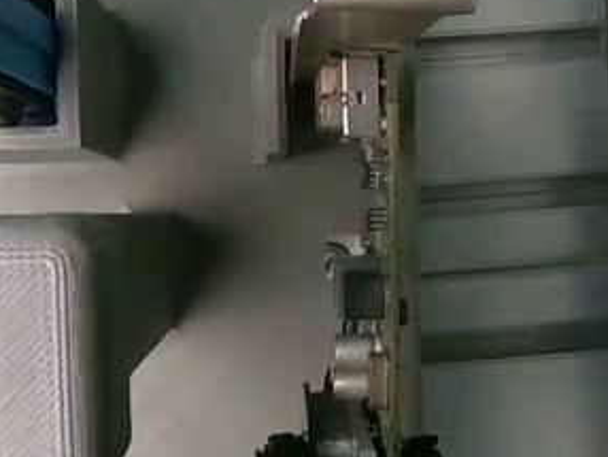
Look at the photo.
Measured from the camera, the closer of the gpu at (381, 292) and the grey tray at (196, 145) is the gpu.
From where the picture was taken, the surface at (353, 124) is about 142 mm away.
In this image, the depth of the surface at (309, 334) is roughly 220 mm.
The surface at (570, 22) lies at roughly 224 mm from the camera.
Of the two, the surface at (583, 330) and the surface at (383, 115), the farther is the surface at (583, 330).
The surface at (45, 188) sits 218 mm from the camera.
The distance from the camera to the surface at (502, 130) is 225 mm.
